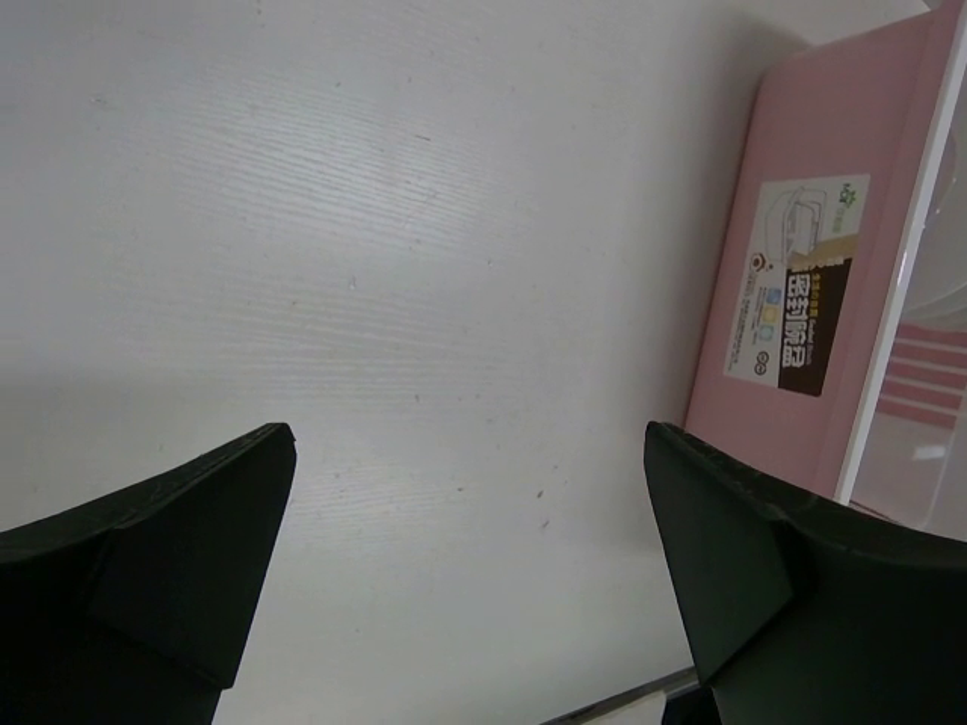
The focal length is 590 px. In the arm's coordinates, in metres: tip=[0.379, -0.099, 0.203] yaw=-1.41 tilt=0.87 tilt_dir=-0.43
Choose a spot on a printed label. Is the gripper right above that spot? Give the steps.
Printed label: at (801, 256)
Going straight down, the gripper lands at: (277, 344)
Offset right in the image ~ 0.343 m
Offset up in the image ~ 0.040 m
Image right, in the arm's axes = (cos(yaw), sin(yaw)) = (cos(-1.41), sin(-1.41)) = (0.160, -0.987)
Image up, in the arm's axes = (-sin(yaw), cos(yaw)) = (0.987, 0.160)
Move = offset right * image right + offset up * image up = 0.343 * (0.160, -0.987) + 0.040 * (0.987, 0.160) = (0.094, -0.332) m
Target = tip + move = (0.379, -0.099) + (0.094, -0.332) = (0.473, -0.431) m
Length of the move = sqrt(0.094**2 + (-0.332)**2) = 0.345 m
Lined up (within 0.02 m)? 0.345 >= 0.02, so no
